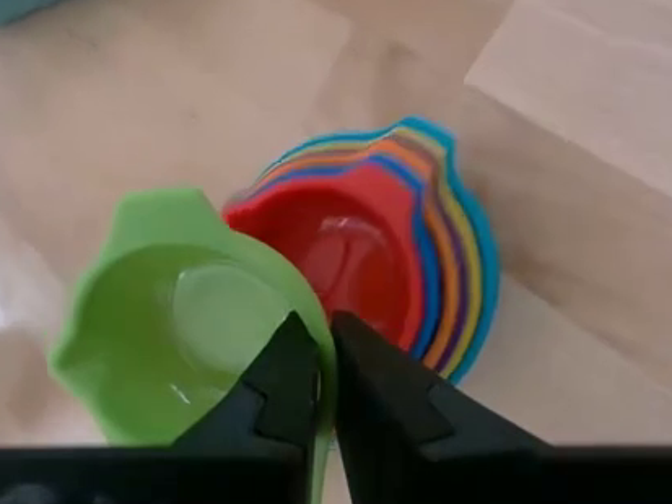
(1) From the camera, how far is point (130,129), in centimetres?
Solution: 25.6 centimetres.
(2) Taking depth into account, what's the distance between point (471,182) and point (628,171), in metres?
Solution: 0.048 metres.
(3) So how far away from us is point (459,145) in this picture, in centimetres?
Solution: 19.5 centimetres.
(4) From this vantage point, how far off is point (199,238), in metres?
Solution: 0.102 metres.
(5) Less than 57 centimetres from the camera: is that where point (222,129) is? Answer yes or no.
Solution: Yes.
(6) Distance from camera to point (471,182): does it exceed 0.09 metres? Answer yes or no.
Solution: Yes.
